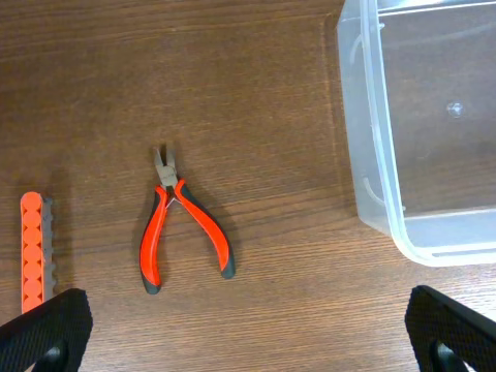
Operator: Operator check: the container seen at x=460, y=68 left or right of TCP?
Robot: Right.
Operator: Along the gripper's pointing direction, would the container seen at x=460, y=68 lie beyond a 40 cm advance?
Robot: No.
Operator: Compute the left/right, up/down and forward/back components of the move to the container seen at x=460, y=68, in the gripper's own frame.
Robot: 16.5 cm right, 4.0 cm up, 20.6 cm forward.
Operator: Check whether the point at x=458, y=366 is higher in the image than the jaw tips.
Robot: No.
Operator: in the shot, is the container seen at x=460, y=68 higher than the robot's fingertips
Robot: Yes.
